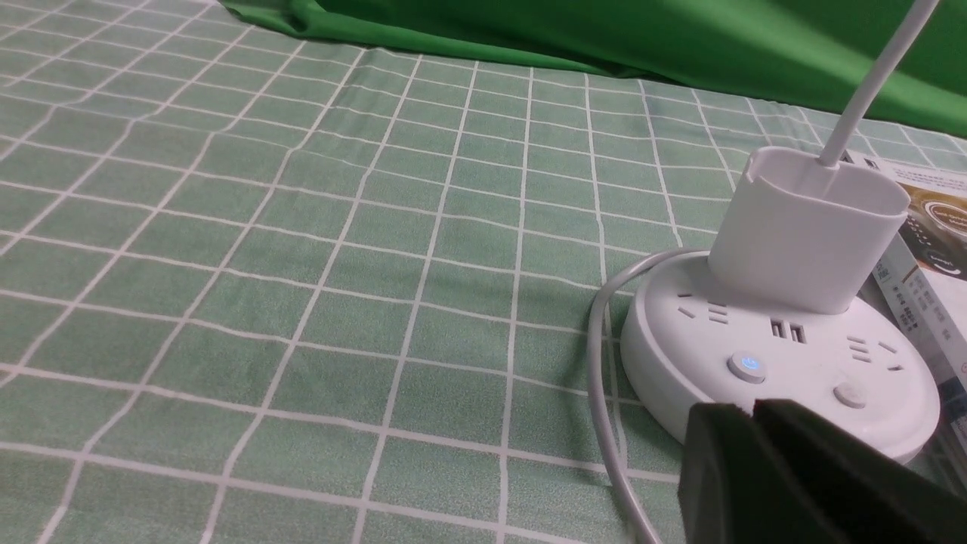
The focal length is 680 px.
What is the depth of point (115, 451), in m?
0.25
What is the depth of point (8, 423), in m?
0.26
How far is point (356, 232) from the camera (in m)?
0.38
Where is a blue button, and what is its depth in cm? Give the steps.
Position in the image: (747, 363)
Edge pixels: (729, 358), (765, 376)
Size in the image = √((765 − 729)² + (376 − 358)²) = 40 px
True size ≈ 1.6 cm
Depth = focal length × true size / size in the image = 680 × 1.6 / 40 = 27.2 cm
